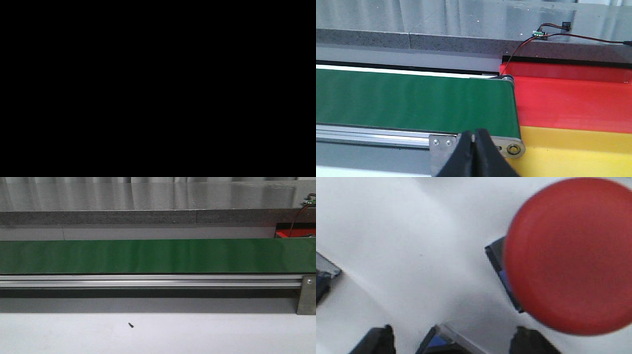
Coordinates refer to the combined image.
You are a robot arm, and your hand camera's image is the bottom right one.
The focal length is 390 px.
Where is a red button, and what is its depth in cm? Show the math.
Position in the image: (585, 255)
Opposite edges: (546, 187), (621, 328)
Size in pixels = √((621 - 546)² + (328 - 187)²) = 160 px
True size ≈ 3.8 cm
Depth = focal length × true size / size in pixels = 390 × 3.8 / 160 = 9.3 cm
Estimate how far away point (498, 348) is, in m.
0.168
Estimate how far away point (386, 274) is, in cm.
17.1
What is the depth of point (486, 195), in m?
0.169
